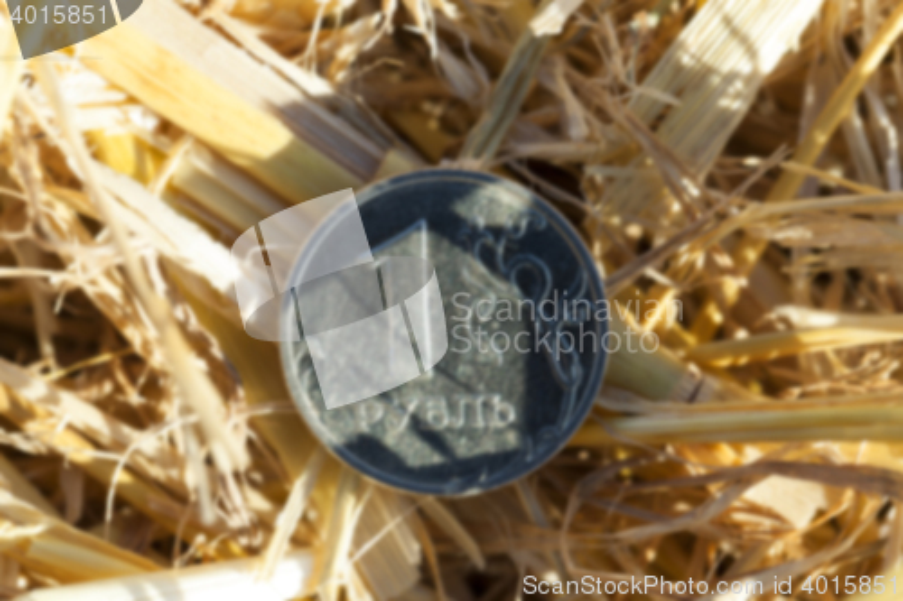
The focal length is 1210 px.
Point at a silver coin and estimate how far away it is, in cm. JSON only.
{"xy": [488, 340], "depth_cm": 7.6}
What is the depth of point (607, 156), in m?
0.080
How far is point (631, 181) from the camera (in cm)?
8.0
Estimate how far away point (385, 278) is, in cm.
7.5
